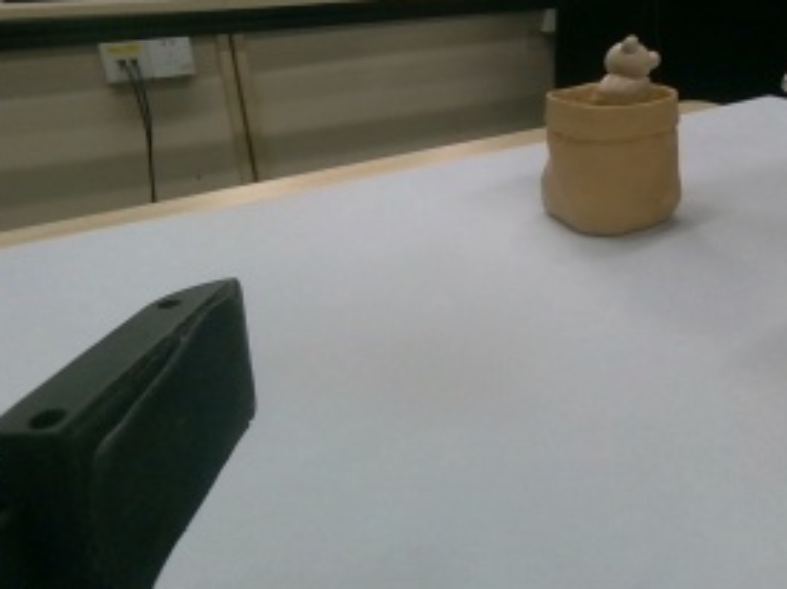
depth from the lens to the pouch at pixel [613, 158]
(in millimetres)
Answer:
344 millimetres
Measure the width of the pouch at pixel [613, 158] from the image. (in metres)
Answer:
0.076 metres
